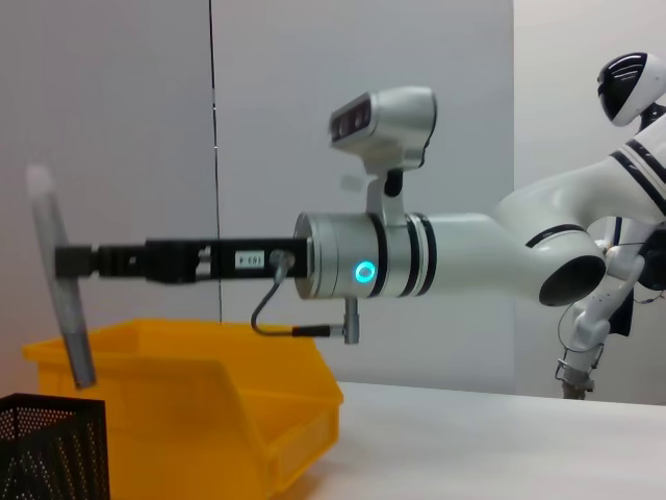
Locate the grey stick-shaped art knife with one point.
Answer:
[58,281]

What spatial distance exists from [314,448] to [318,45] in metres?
0.549

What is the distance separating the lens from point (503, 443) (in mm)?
599

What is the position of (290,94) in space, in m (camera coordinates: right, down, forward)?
(-0.048, -0.214, 0.856)

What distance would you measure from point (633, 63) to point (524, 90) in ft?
1.927

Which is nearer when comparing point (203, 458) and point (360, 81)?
point (203, 458)

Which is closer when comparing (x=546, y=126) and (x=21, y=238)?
(x=21, y=238)

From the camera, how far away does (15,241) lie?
1.812 ft

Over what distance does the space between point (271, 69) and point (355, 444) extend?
51.2cm

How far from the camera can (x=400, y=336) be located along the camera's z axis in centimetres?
82.1

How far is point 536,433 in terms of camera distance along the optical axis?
621 mm

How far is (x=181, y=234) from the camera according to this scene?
2.641 feet

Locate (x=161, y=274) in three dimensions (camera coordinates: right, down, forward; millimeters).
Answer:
(-108, 14, 419)

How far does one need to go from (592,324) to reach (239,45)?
1.351 meters

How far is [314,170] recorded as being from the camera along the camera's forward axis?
85.0 centimetres

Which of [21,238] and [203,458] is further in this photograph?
[21,238]

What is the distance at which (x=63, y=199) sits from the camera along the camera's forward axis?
609mm

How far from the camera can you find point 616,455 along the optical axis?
1.843ft
